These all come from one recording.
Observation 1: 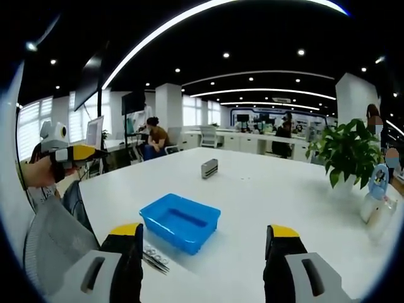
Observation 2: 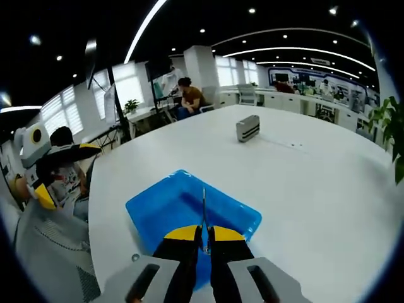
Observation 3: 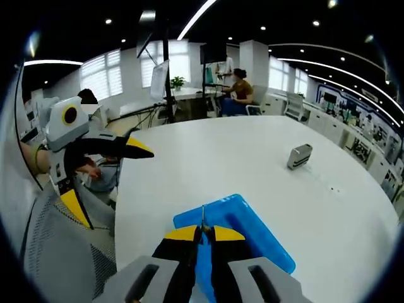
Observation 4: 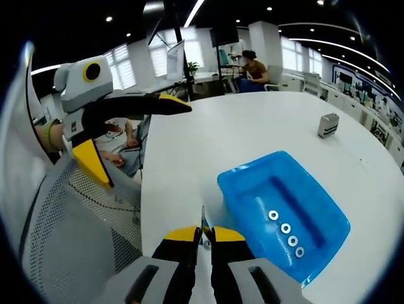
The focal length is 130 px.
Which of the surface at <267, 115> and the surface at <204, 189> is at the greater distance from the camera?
the surface at <267, 115>

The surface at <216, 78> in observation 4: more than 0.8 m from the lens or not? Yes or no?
yes

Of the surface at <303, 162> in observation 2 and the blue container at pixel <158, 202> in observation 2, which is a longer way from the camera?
the surface at <303, 162> in observation 2

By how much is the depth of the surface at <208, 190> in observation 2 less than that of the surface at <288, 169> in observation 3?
0.17 m

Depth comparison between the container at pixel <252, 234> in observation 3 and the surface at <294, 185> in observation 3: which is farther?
the surface at <294, 185> in observation 3

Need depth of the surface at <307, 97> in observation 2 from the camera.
1.71 m

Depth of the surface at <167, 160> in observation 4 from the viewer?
0.29 m

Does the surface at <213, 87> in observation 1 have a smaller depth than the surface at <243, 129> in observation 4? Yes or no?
no

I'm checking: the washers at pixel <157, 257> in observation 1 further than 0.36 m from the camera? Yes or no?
no

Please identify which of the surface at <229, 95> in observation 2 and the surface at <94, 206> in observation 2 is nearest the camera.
the surface at <94, 206> in observation 2

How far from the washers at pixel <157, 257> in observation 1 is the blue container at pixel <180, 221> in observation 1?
0.13 m

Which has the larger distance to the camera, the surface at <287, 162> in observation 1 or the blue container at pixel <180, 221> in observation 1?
the surface at <287, 162> in observation 1

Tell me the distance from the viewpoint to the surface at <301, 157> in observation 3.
0.34 m

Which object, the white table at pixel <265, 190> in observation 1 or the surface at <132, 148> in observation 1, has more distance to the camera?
the surface at <132, 148> in observation 1

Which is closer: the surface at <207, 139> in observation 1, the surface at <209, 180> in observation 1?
the surface at <209, 180> in observation 1

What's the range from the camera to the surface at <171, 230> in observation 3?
0.22 m

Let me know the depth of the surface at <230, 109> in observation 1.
5.82 m

